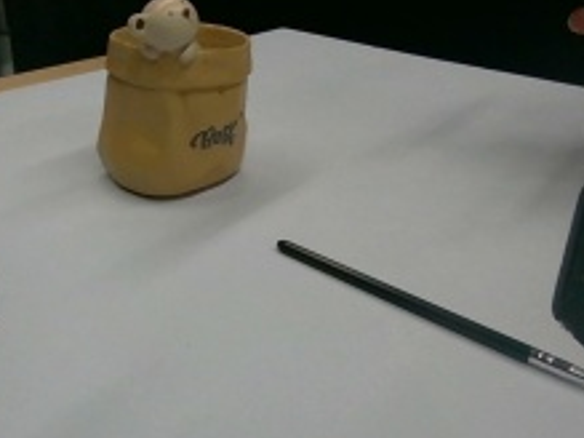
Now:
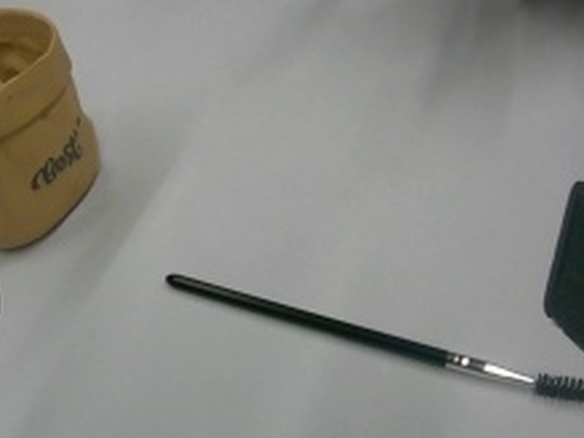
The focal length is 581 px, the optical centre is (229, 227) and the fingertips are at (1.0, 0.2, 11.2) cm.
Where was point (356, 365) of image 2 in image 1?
[438, 339]
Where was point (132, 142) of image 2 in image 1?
[269, 165]
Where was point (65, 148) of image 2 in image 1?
[225, 127]
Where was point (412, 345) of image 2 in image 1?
[497, 336]
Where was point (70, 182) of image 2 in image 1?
[217, 161]
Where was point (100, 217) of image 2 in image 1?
[228, 199]
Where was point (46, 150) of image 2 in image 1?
[212, 120]
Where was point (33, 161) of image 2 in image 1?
[200, 122]
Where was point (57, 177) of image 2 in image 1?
[210, 147]
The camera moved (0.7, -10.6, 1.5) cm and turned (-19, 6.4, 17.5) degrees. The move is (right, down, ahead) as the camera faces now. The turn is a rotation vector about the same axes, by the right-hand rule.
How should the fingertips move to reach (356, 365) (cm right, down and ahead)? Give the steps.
In image 1: (438, 339)
Lens distortion: small
Without the rotation = (438, 339) rotated by (19, -6.4, -17.5) degrees = (363, 90)
Parallax in y = 90 - 365 = -275 px
Pixels from centre = 90 - 227 = -137 px
Depth = (focal length * move down - pixels from centre * move ahead) / parallax = (581 * (-10.6) - (-137) * 1.5) / (-275) = (-6158.6 - (-205.5)) / (-275) = -5953.1 / (-275) = 21.6 cm
Right of the camera = (x - centre x) * depth / focal length = (356 - 229) * 21.6 / 581 = 4.7 cm
Down from the camera = (y - centre y) * depth / focal length = (365 - 227) * 21.6 / 581 = 5.1 cm
From the fingertips = (right, down, depth) - fingertips = (4.7, 5.1, 21.6) - (1.0, 0.2, 11.2) = (3.7, 4.9, 10.4) cm
Between the fingers? no
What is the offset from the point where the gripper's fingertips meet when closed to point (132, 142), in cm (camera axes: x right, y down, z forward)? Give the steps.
In image 1: (269, 165)
Lens distortion: small
Without the rotation = (269, 165) rotated by (19, -6.4, -17.5) degrees = (151, -42)
Parallax in y = -42 - 142 = -184 px
Pixels from centre = -42 - 227 = -269 px
Depth = (focal length * move down - pixels from centre * move ahead) / parallax = (581 * (-10.6) - (-269) * 1.5) / (-184) = (-6158.6 - (-403.5)) / (-184) = -5755.1 / (-184) = 31.3 cm
Right of the camera = (x - centre x) * depth / focal length = (132 - 229) * 31.3 / 581 = -5.2 cm
Down from the camera = (y - centre y) * depth / focal length = (142 - 227) * 31.3 / 581 = -4.6 cm
From the fingertips = (right, down, depth) - fingertips = (-5.2, -4.6, 31.3) - (1.0, 0.2, 11.2) = (-6.2, -4.8, 20.1) cm
Between the fingers? no
